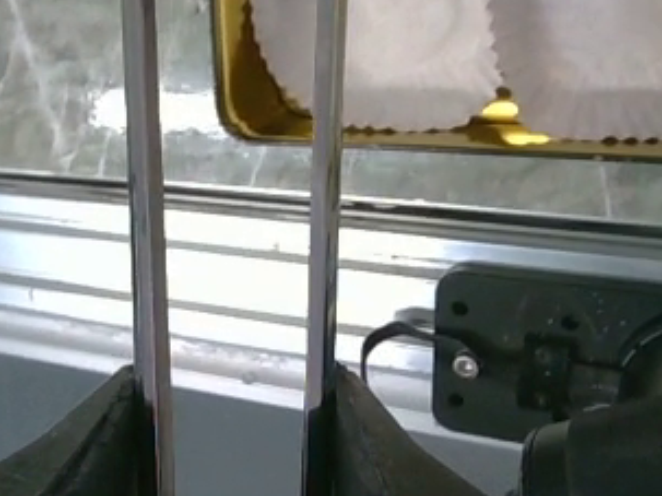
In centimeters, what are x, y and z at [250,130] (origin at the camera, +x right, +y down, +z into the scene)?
(-2.8, -4.1, 29.9)

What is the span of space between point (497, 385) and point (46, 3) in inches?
9.66

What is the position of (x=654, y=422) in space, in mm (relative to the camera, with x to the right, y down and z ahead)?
(76, 41, 206)

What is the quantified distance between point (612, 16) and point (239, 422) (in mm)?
235

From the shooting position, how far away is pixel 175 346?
396mm

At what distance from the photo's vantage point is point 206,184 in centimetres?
36.4

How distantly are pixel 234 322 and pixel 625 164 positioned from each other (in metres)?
0.17

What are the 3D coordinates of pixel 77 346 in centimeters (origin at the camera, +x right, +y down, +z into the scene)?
(-12.6, 4.9, 41.9)

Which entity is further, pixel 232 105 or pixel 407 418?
pixel 407 418

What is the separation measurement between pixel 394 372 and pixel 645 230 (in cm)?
11.3

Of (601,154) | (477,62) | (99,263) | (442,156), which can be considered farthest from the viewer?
(99,263)

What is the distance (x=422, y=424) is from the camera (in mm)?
364

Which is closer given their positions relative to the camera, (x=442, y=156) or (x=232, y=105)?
(x=232, y=105)

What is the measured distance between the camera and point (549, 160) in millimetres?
312

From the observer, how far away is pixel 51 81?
374 mm

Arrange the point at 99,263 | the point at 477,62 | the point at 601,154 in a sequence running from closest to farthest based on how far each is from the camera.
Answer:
the point at 601,154
the point at 477,62
the point at 99,263

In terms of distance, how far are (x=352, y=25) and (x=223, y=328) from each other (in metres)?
0.15

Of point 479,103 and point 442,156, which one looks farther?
point 442,156

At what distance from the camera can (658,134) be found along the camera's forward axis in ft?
0.92

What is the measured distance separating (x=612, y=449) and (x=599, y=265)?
12.2 cm

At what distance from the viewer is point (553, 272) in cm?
32.2

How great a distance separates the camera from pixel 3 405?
0.45m

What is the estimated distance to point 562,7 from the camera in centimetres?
29.1
